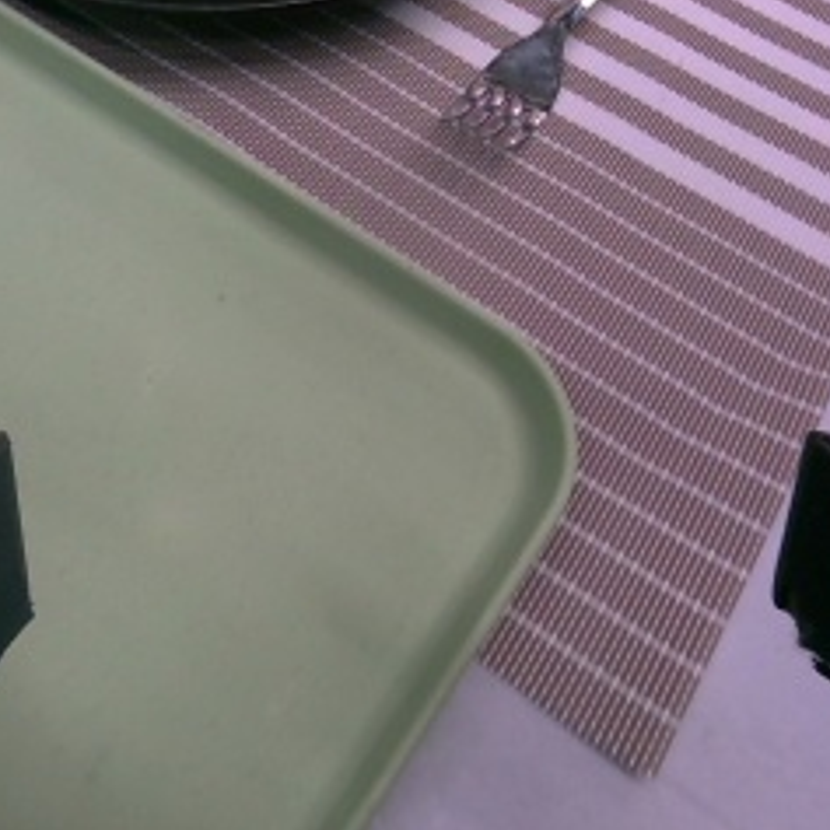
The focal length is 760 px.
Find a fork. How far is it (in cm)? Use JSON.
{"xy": [502, 106], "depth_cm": 22.7}
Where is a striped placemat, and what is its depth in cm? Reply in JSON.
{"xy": [677, 236], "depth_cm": 21.3}
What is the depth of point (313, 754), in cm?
14.8
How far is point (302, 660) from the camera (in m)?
0.155
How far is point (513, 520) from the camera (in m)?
0.169
